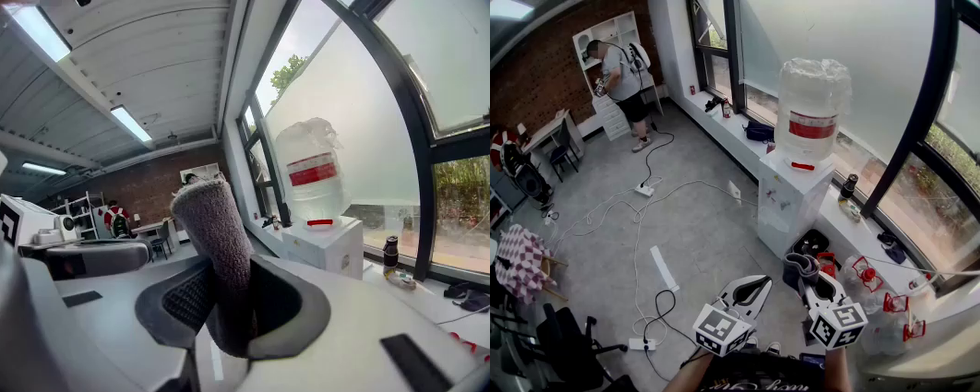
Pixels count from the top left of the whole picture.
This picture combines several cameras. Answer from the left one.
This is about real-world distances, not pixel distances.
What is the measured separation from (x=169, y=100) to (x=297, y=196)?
2.634 meters

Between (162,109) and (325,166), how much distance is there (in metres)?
2.862

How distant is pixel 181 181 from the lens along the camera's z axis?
3.452 m

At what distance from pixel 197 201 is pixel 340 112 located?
1179 millimetres

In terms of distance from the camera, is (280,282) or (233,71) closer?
(280,282)

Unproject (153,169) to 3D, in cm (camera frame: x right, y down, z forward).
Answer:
(-250.4, -71.8, 329.7)

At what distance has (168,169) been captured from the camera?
11.103ft

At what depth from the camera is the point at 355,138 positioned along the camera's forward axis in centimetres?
77.3

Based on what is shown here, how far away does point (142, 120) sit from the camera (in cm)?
214.4

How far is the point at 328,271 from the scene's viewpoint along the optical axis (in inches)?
18.65

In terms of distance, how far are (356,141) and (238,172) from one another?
230.1 centimetres

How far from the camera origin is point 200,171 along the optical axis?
3.490 metres

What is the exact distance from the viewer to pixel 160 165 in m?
3.336

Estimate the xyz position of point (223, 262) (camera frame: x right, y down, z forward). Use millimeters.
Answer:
(-14, 43, 85)

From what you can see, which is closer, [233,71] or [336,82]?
[336,82]

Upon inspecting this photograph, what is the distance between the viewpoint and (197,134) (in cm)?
352.5

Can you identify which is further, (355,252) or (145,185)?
(145,185)
